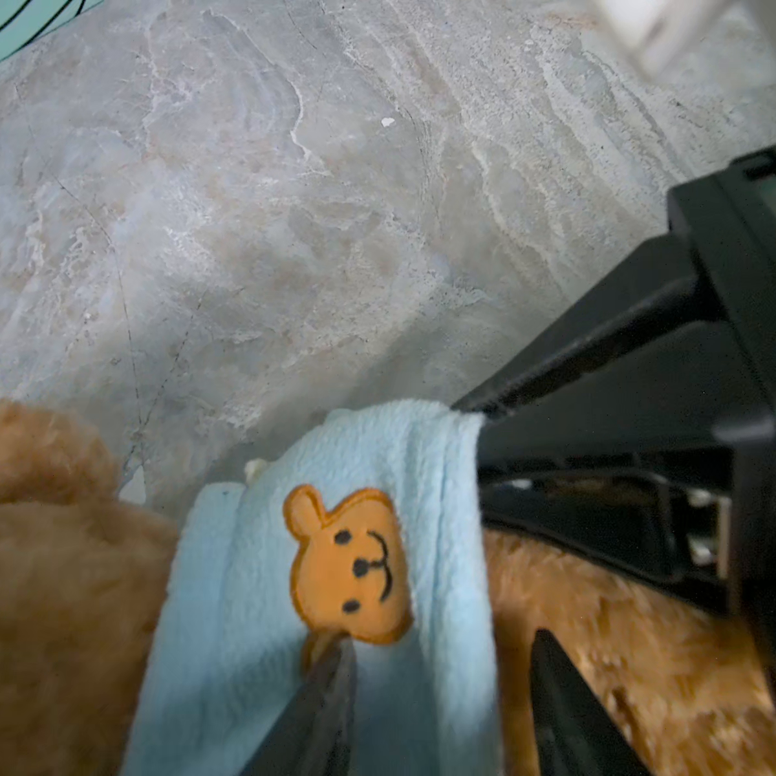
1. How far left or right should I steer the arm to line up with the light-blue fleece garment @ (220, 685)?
4.5 centimetres left
